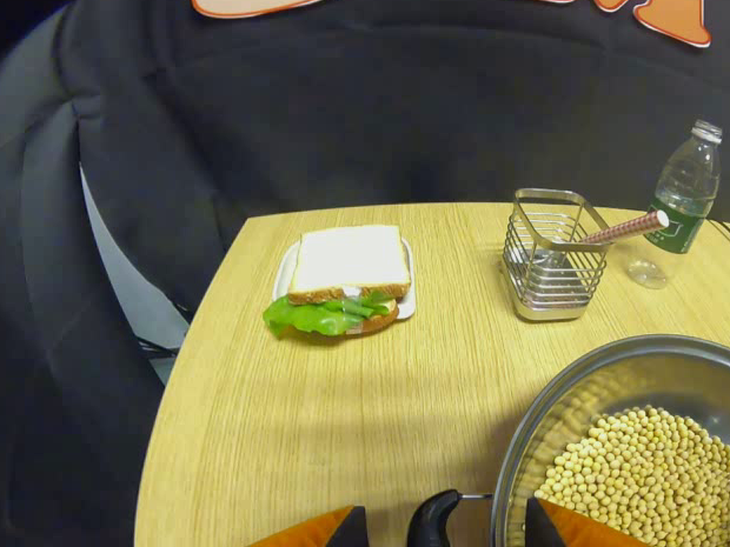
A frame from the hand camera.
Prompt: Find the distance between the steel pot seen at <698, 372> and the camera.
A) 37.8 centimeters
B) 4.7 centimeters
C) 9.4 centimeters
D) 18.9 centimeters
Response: D

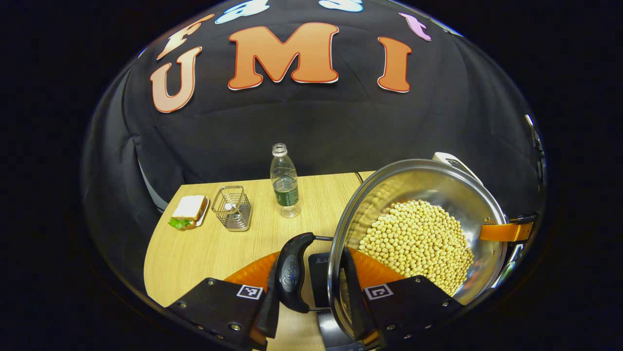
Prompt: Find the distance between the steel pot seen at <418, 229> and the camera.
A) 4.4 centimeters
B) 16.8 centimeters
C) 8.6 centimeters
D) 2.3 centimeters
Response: B

